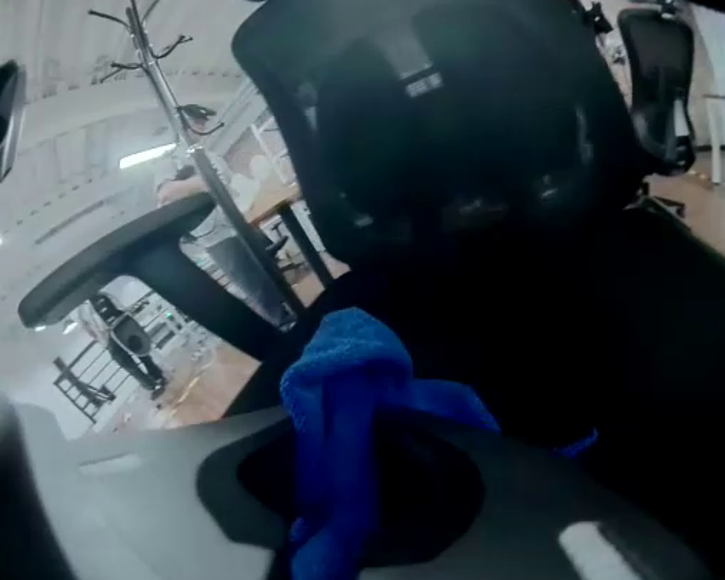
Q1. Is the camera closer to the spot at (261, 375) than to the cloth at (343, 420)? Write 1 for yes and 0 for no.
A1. 0

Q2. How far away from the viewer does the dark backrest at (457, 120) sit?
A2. The dark backrest at (457, 120) sits about 7.2 in away.

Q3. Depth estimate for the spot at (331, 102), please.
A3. 8.5 in from the camera.

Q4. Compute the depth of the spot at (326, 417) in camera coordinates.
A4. Looks like 3.2 in.

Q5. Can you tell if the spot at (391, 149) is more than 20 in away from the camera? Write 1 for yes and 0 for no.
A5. 0

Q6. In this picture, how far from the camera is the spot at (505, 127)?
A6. 6.6 in from the camera.

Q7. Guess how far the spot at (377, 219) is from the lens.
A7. I'd estimate 11.0 in.

